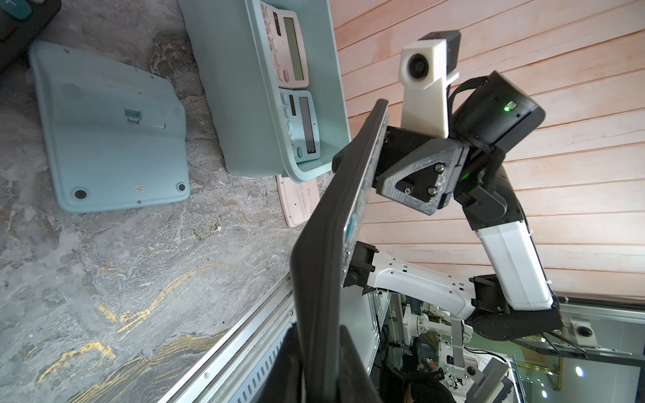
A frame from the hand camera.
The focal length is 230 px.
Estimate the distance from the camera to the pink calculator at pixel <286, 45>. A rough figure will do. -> 38 cm.
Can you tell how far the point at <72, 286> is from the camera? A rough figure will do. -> 21 cm.
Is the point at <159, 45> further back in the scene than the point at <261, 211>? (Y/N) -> N.
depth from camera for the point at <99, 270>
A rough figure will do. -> 22 cm.
